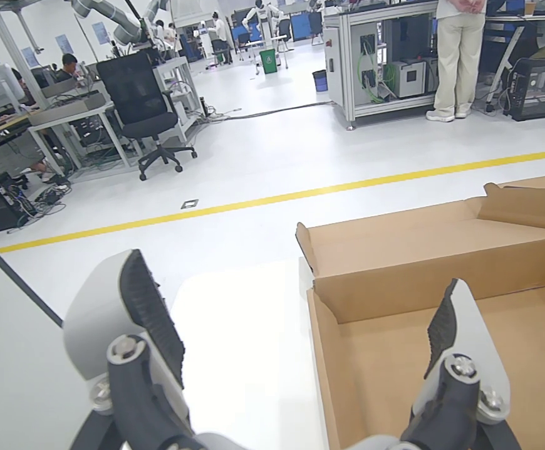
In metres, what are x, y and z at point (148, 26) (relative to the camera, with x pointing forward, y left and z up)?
(3.704, 1.408, 2.252)

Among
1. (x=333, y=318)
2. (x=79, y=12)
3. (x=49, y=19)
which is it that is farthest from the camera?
(x=49, y=19)

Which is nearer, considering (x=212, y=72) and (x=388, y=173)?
(x=388, y=173)

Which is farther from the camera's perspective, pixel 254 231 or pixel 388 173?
pixel 388 173

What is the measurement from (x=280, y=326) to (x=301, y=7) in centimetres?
683.5

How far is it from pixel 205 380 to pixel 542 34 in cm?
373.3

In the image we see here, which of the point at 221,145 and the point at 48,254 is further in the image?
the point at 221,145

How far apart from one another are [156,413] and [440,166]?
7.860 feet

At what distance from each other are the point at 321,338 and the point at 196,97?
463.9cm

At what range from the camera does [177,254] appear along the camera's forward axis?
188.0 cm

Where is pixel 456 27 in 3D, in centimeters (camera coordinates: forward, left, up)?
(237.1, -144.6, 155.7)

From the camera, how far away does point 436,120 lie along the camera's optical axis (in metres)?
2.799

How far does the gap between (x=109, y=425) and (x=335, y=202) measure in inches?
77.11

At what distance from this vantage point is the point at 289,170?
100.09 inches

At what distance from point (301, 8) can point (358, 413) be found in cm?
695.9

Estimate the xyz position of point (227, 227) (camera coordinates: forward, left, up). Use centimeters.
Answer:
(200.0, 29.1, -1.7)

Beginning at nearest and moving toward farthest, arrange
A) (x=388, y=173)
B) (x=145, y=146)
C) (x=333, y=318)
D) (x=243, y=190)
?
(x=333, y=318) < (x=388, y=173) < (x=243, y=190) < (x=145, y=146)

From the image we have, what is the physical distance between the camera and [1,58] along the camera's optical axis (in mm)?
3879

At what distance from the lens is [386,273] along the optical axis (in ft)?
1.101

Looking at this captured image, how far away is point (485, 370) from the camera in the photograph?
0.076 metres

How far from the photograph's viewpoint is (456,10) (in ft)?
7.500

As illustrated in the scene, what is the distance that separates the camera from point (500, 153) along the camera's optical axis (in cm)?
207.3

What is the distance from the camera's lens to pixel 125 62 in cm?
299.1
